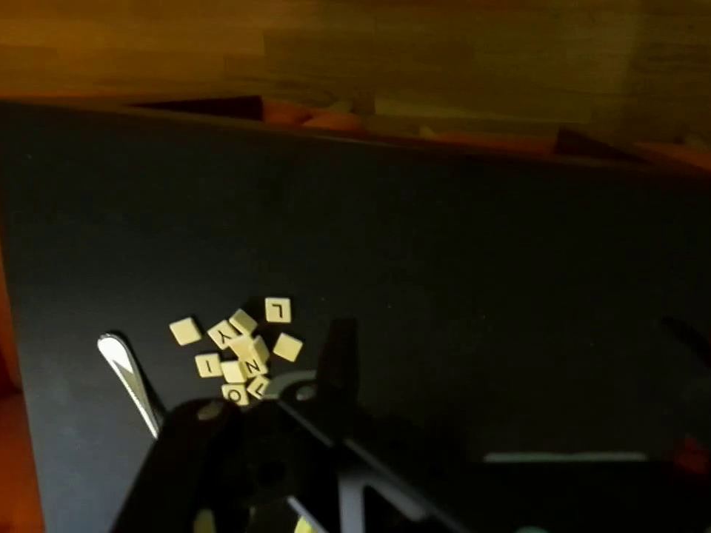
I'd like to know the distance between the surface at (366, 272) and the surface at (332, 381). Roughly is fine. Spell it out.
Twenty-eight centimetres.
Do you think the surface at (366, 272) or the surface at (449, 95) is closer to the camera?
The surface at (366, 272).
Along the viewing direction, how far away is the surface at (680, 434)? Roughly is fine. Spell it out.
Forty-one centimetres.
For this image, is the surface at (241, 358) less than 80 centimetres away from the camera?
Yes.
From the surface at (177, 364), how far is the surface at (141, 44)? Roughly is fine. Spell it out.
Ninety-eight centimetres.
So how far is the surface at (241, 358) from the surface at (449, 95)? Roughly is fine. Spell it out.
Eighty-seven centimetres.
